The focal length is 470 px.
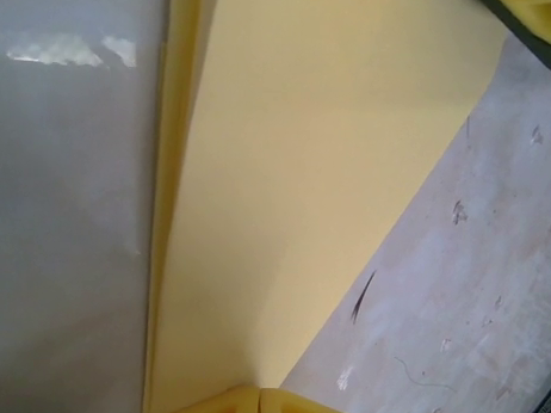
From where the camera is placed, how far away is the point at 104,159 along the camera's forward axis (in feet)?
0.18

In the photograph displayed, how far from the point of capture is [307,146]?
81mm

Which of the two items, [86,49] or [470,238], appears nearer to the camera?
[86,49]

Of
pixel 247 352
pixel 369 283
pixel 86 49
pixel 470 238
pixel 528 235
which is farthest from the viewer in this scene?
pixel 528 235

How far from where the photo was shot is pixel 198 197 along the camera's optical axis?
0.221ft

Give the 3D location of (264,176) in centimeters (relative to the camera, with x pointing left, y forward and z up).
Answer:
(0.2, 7.6, 0.5)

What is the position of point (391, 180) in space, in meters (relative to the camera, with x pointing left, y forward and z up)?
(-0.025, 0.105, 0.006)

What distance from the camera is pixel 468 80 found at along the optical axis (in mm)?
116

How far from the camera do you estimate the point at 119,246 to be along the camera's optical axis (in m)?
0.06

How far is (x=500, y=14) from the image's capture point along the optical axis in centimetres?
9.5

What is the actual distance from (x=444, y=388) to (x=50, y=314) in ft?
0.54

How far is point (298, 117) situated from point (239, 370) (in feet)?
0.15

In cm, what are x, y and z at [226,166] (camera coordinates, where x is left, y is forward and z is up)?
(0.7, 6.9, 0.6)

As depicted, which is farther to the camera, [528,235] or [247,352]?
[528,235]

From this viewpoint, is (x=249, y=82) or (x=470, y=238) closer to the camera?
(x=249, y=82)

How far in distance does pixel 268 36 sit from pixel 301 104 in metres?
0.01

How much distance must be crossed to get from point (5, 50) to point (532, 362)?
13.21 inches

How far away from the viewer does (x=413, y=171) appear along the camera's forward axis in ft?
0.36

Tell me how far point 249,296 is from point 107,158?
0.121 ft

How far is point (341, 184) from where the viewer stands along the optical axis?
0.301ft

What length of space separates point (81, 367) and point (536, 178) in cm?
17.5

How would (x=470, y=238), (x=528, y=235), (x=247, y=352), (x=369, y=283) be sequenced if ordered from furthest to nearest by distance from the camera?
(x=528, y=235) → (x=470, y=238) → (x=369, y=283) → (x=247, y=352)

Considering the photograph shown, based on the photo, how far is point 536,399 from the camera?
1.173ft
